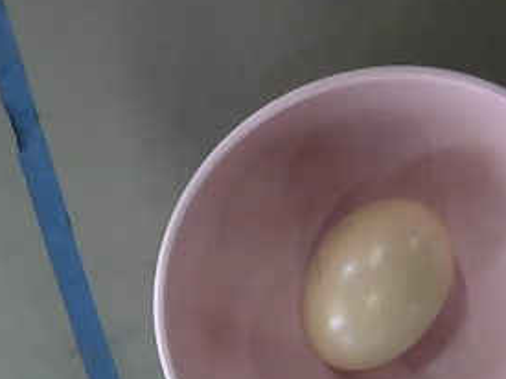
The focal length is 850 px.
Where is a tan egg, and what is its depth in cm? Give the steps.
Pixel: (379, 275)
Edges: (312, 346), (440, 219)
Span in the image = √((440 − 312)² + (346 − 219)²) = 180 px
Physical span ≈ 5.7 cm
Distance from the camera = focal length × physical span ÷ span in the image = 850 × 5.7 ÷ 180 = 26.9 cm
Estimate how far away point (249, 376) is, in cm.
27.2
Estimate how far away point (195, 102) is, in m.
0.278
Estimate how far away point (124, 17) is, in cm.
27.3
